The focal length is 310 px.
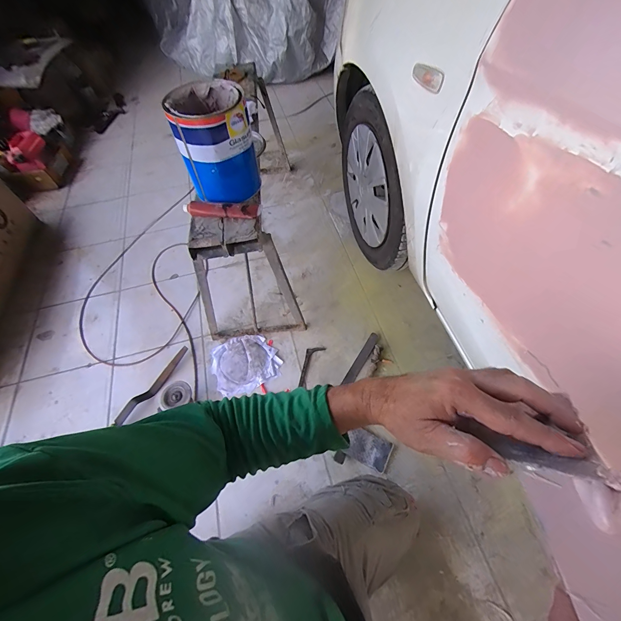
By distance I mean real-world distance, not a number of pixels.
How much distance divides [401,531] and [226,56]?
274.2 centimetres

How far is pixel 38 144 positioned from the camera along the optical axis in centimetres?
209.0

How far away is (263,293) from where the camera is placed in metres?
1.208

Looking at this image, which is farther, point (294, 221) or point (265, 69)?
point (265, 69)

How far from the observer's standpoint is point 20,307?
1.249 meters

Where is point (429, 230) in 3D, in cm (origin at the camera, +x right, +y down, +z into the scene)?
(25.6, -17.4, 66.9)

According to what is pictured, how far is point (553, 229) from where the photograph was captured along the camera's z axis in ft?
1.241

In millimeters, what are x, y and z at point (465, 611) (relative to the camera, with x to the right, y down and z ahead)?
(342, 666, 684)

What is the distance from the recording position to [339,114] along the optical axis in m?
1.159

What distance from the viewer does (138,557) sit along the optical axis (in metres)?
0.186

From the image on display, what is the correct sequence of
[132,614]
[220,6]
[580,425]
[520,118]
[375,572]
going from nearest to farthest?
[132,614], [580,425], [520,118], [375,572], [220,6]

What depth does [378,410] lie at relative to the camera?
11.89 inches

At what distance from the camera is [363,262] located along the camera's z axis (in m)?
1.234

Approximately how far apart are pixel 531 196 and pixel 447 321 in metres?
0.374

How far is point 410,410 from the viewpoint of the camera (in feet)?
0.909

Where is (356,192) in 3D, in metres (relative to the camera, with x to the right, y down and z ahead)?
(0.173, -0.446, 1.175)

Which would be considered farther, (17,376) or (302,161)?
(302,161)

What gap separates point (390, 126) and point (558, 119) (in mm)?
411

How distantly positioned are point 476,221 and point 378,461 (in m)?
0.658

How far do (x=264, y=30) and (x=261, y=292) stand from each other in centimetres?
195.8

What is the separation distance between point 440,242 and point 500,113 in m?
0.256

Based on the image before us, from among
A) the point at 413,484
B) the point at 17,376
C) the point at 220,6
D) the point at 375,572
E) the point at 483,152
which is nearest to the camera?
the point at 483,152

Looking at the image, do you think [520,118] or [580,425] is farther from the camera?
[520,118]
